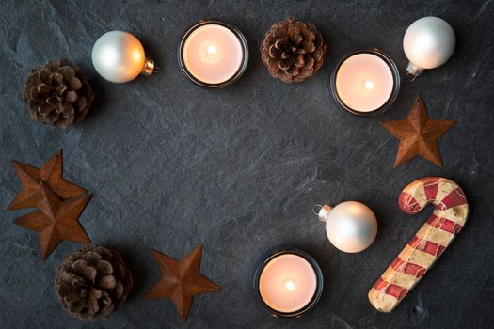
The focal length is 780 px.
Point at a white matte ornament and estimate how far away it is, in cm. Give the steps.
Pixel: (120, 57)
Edges: (93, 46), (152, 70)
Apparent size = √((152 - 93)² + (70 - 46)²) = 64 px
Real size ≈ 4.7 cm
Distance from the camera = focal length × real size / apparent size = 780 × 4.7 / 64 = 57.3 cm
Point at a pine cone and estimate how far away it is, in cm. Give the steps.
Pixel: (92, 282)
Edges: (59, 299), (124, 266)
Apparent size = √((124 - 59)² + (299 - 266)²) = 73 px
Real size ≈ 5.2 cm
Distance from the camera = focal length × real size / apparent size = 780 × 5.2 / 73 = 55.6 cm
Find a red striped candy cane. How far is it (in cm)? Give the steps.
Pixel: (422, 239)
Edges: (383, 311), (452, 180)
Apparent size = √((452 - 383)² + (311 - 180)²) = 148 px
Real size ≈ 10.9 cm
Distance from the camera = focal length × real size / apparent size = 780 × 10.9 / 148 = 57.4 cm
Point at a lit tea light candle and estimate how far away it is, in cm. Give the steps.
Pixel: (213, 54)
Edges: (179, 48), (247, 59)
Apparent size = √((247 - 179)² + (59 - 48)²) = 69 px
Real size ≈ 5.2 cm
Distance from the camera = focal length × real size / apparent size = 780 × 5.2 / 69 = 58.8 cm
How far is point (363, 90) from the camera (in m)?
0.578
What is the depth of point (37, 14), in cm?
59.3
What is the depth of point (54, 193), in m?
0.588
